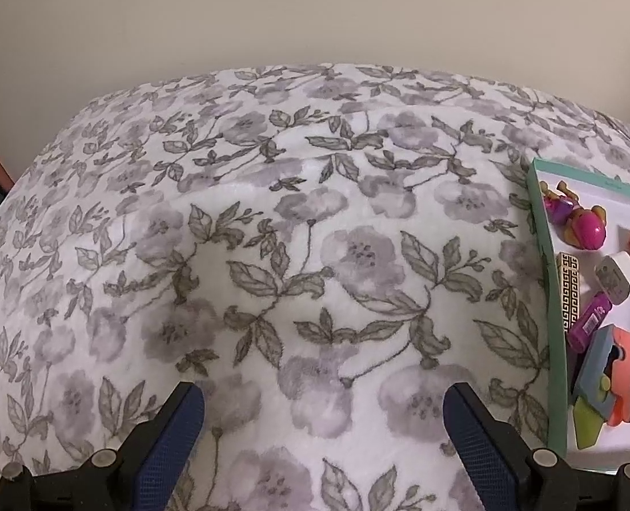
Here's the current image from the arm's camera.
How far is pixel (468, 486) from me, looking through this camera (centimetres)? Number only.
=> 18.0
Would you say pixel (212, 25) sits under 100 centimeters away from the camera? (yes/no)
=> Yes.
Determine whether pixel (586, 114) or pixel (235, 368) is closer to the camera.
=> pixel (235, 368)
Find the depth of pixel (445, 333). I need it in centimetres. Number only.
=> 24.7
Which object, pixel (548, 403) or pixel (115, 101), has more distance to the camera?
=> pixel (115, 101)
